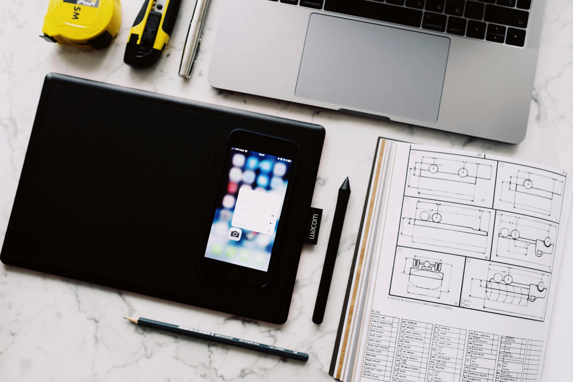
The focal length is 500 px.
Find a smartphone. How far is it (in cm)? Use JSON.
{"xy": [249, 208], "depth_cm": 46.3}
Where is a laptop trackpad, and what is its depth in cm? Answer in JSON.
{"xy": [372, 67], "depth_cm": 46.3}
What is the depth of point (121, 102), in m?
0.48
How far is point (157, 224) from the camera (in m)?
0.47
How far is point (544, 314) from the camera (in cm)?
45.3
